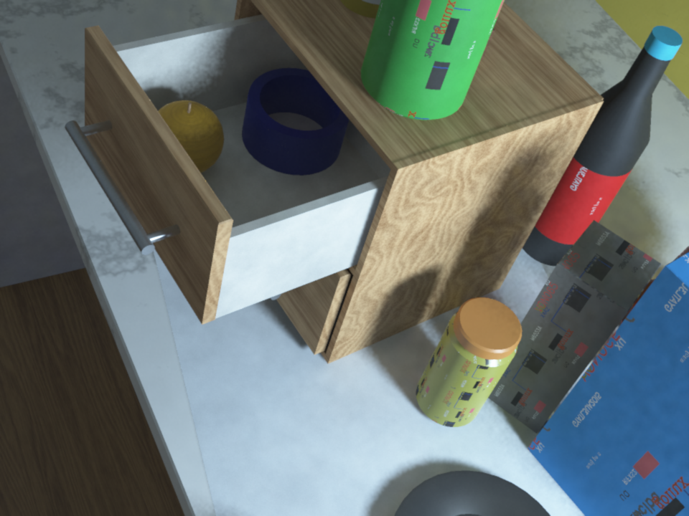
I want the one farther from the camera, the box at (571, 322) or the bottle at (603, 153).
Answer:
the bottle
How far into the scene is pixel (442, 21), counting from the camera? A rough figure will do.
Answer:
68 centimeters
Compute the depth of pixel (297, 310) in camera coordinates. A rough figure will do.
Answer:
92 centimeters
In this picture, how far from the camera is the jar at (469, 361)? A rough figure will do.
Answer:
82 centimeters
